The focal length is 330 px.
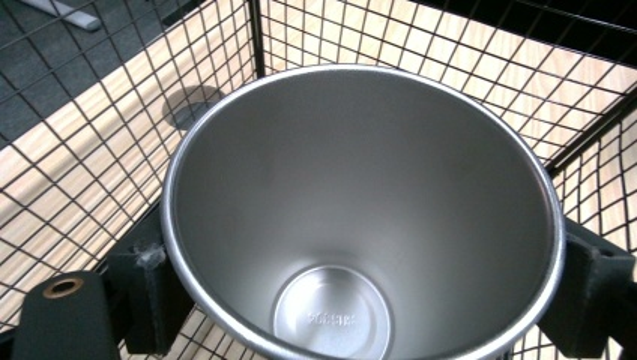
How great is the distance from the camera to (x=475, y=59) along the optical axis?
1.009 feet

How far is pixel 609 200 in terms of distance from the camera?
22.7cm

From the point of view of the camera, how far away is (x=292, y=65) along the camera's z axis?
290mm

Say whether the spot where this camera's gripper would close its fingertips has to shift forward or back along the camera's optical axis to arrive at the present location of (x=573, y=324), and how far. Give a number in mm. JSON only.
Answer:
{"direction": "back", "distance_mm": 45}

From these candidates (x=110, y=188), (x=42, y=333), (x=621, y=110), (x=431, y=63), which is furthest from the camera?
(x=431, y=63)

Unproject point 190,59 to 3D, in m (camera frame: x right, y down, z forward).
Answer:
(-0.113, -0.106, 0.285)

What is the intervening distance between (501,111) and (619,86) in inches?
5.35

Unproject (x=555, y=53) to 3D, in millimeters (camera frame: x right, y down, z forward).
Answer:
(237, -127, 323)

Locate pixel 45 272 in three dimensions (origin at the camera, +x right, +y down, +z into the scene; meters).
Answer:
(-0.146, 0.049, 0.173)

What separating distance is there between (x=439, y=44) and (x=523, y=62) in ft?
0.265

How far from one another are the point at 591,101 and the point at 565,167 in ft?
0.512

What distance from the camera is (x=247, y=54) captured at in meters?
0.294

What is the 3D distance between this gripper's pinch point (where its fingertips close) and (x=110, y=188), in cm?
16.8

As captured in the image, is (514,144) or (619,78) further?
(619,78)

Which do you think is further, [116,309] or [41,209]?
[41,209]

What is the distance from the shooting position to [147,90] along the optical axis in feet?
0.841

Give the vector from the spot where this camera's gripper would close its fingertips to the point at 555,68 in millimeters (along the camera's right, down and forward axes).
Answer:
(217, -115, 197)

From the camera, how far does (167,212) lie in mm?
61

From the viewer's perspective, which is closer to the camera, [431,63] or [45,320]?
[45,320]

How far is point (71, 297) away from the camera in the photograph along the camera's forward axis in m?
0.053

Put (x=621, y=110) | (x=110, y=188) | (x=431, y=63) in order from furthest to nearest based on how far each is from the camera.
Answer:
1. (x=431, y=63)
2. (x=110, y=188)
3. (x=621, y=110)

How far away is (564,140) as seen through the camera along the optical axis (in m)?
0.257

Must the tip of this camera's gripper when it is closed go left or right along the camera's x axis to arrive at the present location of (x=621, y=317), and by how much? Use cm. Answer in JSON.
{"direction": "right", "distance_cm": 5.0}

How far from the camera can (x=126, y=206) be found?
19.8 centimetres

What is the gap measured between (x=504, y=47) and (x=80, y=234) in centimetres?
38.8

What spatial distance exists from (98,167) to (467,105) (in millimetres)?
225

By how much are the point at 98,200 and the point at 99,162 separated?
3.0 cm
